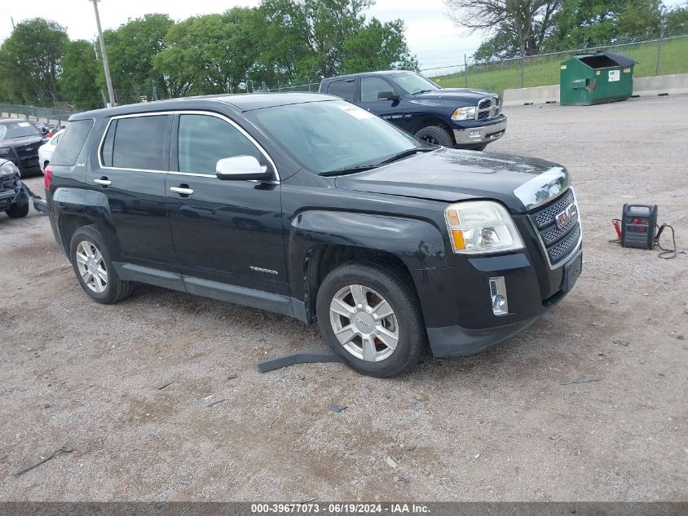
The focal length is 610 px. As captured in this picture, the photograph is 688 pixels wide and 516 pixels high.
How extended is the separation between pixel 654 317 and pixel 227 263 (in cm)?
324

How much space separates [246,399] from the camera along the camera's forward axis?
4.01m

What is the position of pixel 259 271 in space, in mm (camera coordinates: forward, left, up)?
(4469, 619, -96)

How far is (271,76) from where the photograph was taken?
5394 cm

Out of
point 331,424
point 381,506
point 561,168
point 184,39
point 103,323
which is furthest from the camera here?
point 184,39

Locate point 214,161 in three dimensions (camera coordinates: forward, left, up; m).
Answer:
(4.66, 0.99, 0.74)

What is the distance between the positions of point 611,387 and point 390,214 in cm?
170

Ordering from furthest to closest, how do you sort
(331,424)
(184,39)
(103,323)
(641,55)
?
(184,39) → (641,55) → (103,323) → (331,424)

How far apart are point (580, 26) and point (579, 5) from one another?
1.48m

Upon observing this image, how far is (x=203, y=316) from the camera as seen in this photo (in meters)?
5.52

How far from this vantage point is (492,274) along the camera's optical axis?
3540mm

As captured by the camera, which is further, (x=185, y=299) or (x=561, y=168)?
(x=185, y=299)

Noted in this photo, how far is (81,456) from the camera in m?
3.55

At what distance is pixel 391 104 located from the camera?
11.8 m

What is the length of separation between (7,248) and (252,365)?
20.0 ft

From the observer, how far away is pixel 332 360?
4352mm

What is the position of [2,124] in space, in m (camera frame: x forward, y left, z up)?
(17.35, 9.71, 3.80)

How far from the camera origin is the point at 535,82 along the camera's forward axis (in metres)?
26.4

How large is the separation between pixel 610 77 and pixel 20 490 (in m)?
21.6

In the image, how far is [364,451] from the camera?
11.0 ft

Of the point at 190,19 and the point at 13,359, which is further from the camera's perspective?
the point at 190,19

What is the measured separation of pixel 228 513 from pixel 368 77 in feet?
35.6

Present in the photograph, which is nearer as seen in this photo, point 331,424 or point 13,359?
point 331,424
